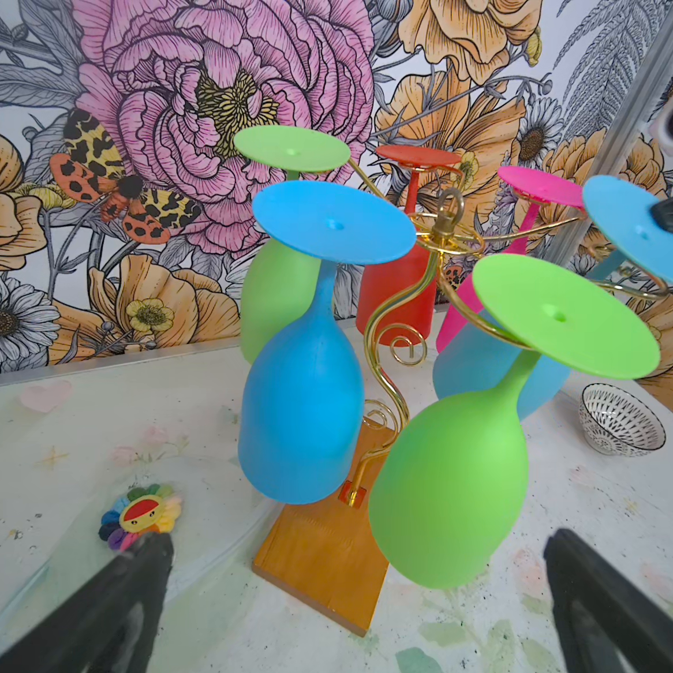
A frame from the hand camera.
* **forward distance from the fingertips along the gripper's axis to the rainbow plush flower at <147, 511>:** 21 centimetres
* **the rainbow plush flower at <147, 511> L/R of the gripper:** left
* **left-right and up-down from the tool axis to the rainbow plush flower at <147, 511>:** left by 21 centimetres, down by 23 centimetres
